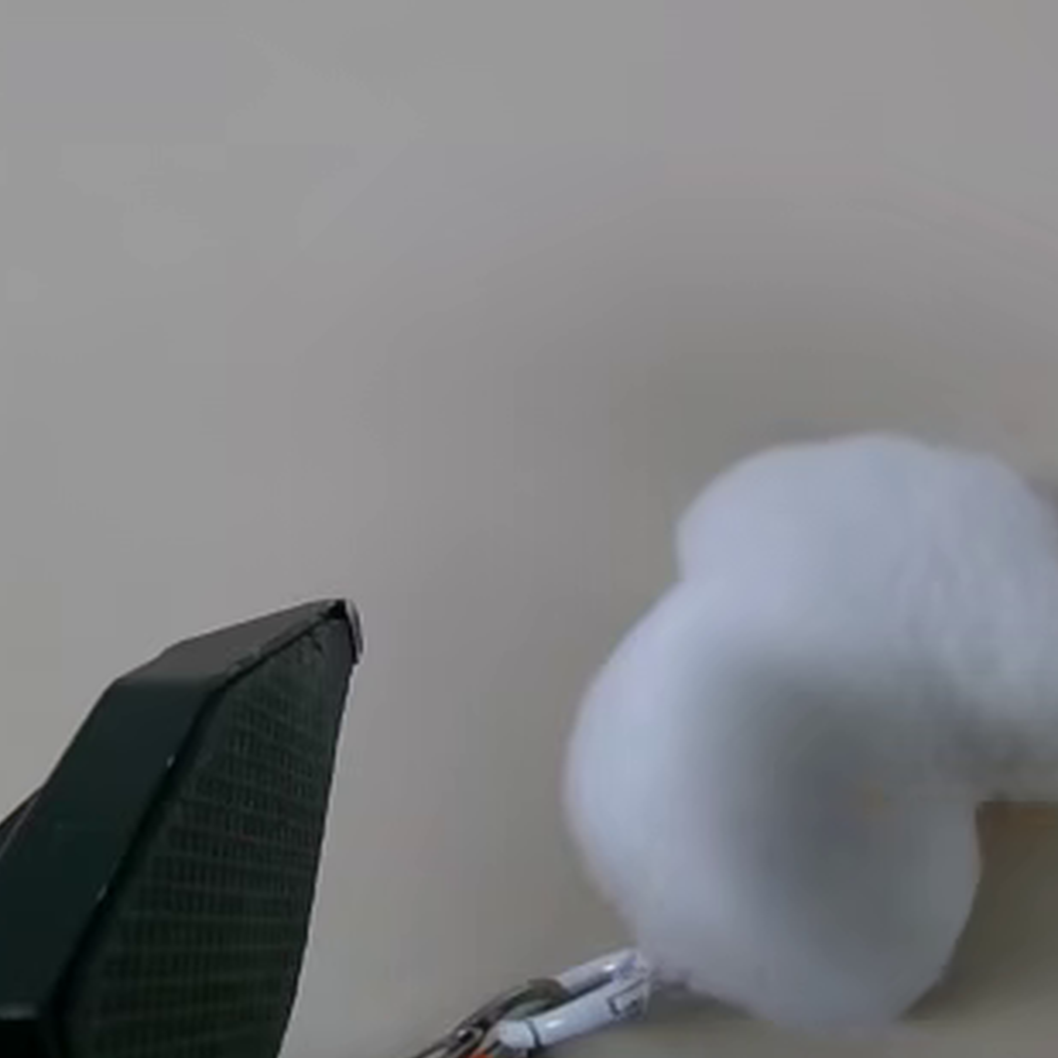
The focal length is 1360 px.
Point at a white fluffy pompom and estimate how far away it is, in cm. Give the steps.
Location: (857, 720)
Edge pixels: (645, 948), (1025, 485)
Size in the image = √((1025 − 645)² + (948 − 485)²) = 599 px
True size ≈ 6.8 cm
Depth = focal length × true size / size in the image = 1360 × 6.8 / 599 = 15.4 cm
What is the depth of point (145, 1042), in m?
0.065
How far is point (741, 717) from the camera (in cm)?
14.6
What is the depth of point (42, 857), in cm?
6.6
